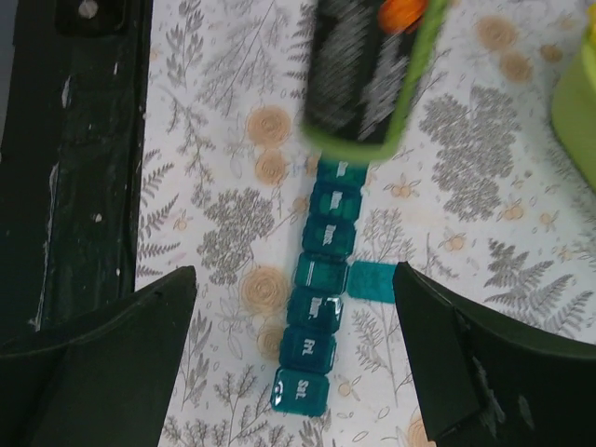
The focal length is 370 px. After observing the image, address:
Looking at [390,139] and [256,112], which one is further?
[256,112]

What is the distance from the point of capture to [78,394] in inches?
2.79

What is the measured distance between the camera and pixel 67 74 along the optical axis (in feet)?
1.145

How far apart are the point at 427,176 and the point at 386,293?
0.393ft

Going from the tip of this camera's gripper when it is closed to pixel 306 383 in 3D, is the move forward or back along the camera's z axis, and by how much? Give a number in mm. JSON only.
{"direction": "forward", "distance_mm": 105}

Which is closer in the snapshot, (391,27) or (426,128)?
(391,27)

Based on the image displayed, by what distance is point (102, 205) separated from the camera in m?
0.320

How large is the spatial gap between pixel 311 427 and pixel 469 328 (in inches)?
9.02

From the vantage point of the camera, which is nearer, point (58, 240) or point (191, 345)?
point (191, 345)

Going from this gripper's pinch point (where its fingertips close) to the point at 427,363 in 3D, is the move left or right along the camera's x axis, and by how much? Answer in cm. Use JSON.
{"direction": "right", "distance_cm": 4.1}

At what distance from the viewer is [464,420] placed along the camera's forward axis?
0.088 meters

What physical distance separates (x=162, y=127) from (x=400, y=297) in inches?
10.91

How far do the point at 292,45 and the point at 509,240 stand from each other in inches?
10.41

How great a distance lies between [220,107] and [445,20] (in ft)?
0.771

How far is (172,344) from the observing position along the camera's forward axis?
0.400ft

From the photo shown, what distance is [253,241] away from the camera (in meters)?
0.307

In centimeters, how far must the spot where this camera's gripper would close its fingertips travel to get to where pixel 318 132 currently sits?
5.9

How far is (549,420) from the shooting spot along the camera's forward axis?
61mm

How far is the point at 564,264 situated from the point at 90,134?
0.429 metres

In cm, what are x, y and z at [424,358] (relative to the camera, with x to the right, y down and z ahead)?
(4.0, 4.2, 11.6)

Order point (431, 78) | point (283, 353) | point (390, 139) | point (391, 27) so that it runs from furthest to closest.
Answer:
point (431, 78)
point (283, 353)
point (390, 139)
point (391, 27)

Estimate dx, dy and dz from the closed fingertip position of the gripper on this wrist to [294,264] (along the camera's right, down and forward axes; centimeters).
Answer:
(-0.2, 1.2, 15.3)

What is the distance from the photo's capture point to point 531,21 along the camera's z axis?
351 mm

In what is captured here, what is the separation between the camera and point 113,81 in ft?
1.141

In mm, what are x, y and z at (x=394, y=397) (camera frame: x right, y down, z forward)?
(73, 129, 278)

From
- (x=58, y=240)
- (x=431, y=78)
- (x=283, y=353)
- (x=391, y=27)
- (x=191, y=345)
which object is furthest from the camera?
(x=431, y=78)

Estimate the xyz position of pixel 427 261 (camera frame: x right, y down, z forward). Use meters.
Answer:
(0.107, 0.028, 0.300)
